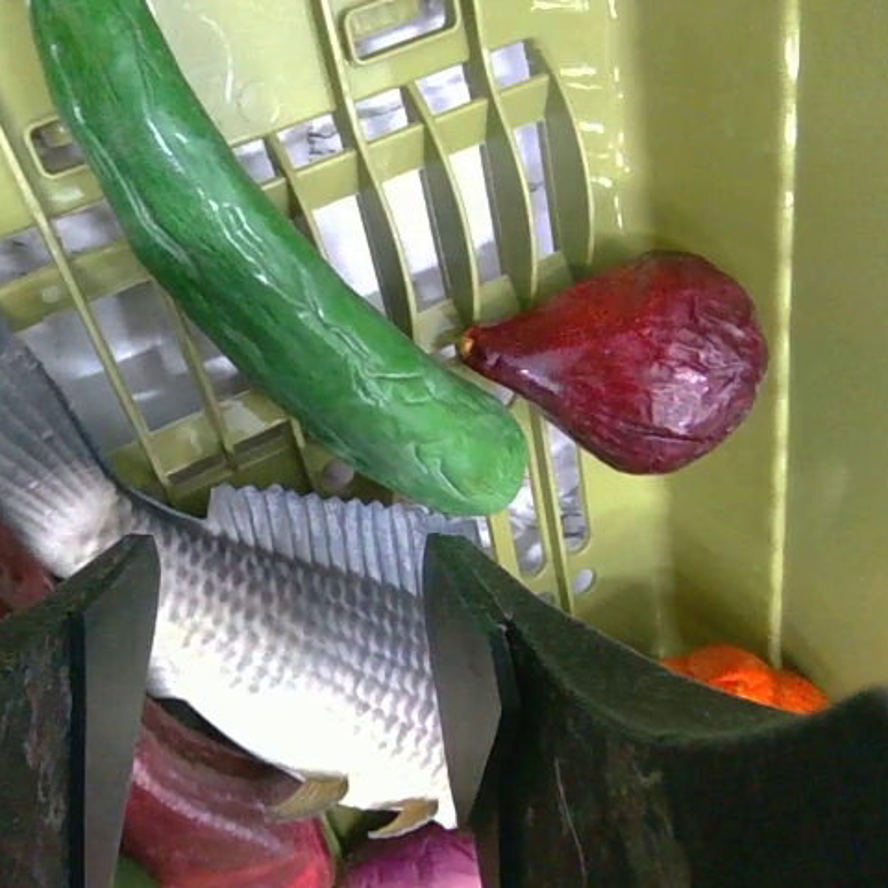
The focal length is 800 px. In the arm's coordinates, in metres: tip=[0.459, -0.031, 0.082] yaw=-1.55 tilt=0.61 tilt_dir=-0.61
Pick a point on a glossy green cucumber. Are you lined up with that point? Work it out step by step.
Glossy green cucumber: at (419, 430)
Spot straight below the gripper: (248, 490)
Offset right in the picture: about 0.027 m
Offset up in the picture: about 0.018 m
Picture right, in the arm's axes = (cos(yaw), sin(yaw)) = (cos(-1.55), sin(-1.55)) = (0.021, -1.000)
Picture up, in the arm's axes = (-sin(yaw), cos(yaw)) = (1.000, 0.021)
Move = offset right * picture right + offset up * picture up = 0.027 * (0.021, -1.000) + 0.018 * (1.000, 0.021) = (0.019, -0.027) m
New position = tip + move = (0.459, -0.031) + (0.019, -0.027) = (0.478, -0.058) m
Length of the move = sqrt(0.019^2 + (-0.027)^2) = 0.033 m
Lined up (within 0.02 m)? 0.033 >= 0.02, so no
